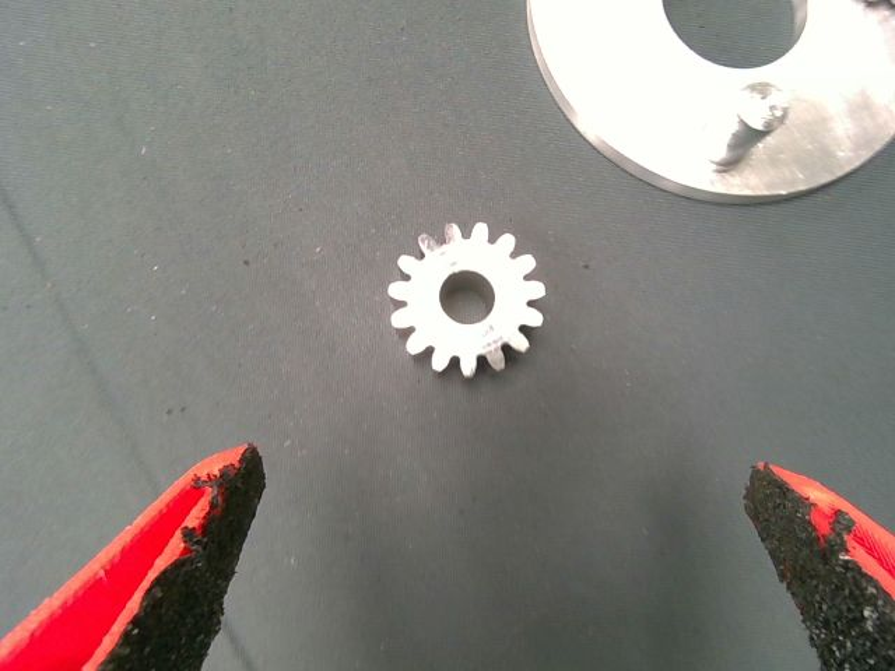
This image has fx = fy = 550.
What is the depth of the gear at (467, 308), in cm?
14.9
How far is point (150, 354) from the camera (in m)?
0.16
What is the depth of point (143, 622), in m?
0.06
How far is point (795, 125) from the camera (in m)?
0.17
